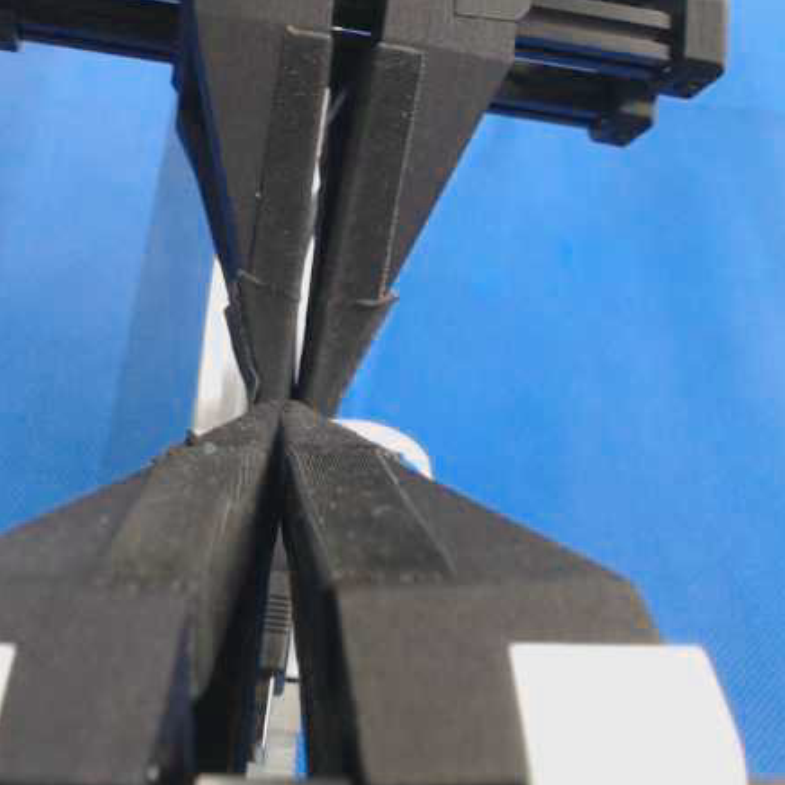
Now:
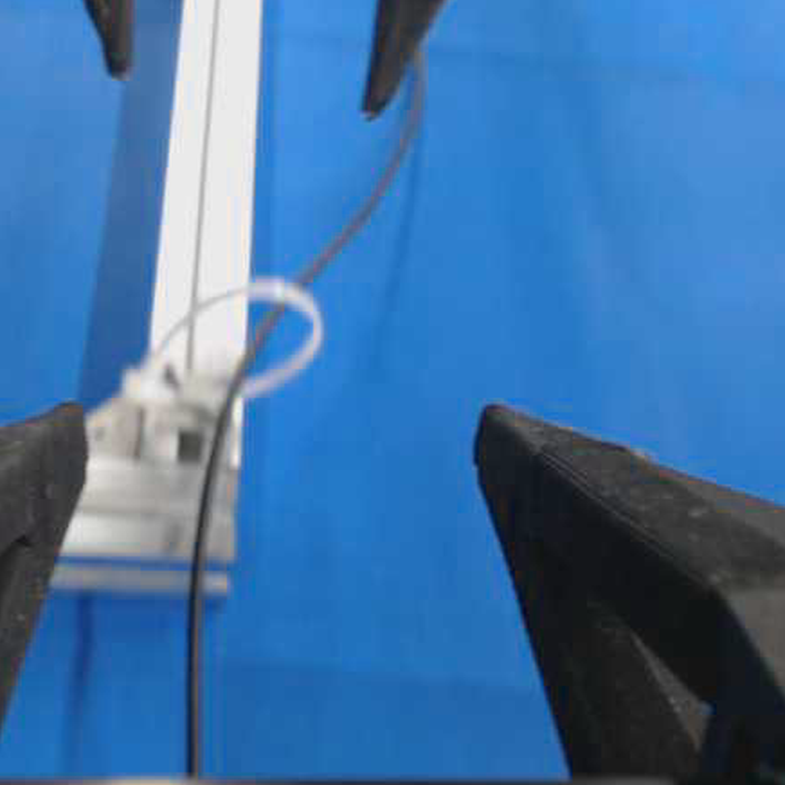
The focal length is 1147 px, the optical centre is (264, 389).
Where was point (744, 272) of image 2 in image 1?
out of view
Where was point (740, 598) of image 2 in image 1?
on the gripper
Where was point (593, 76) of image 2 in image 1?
[765, 122]
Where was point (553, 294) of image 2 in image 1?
[737, 410]
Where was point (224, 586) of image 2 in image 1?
out of view
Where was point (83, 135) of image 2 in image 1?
[110, 196]
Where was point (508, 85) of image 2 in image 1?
[657, 133]
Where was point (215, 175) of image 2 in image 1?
hidden
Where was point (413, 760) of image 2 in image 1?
out of view
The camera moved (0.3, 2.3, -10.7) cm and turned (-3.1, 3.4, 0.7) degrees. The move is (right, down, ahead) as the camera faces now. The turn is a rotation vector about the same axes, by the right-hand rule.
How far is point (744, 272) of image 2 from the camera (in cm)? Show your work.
Same point in image 1: out of view, so can't triangulate
Depth by eye: about 44.5 cm
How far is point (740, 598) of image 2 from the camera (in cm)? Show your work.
Same point in image 1: it moves with the camera, so can't triangulate
Depth by eye: about 8.4 cm
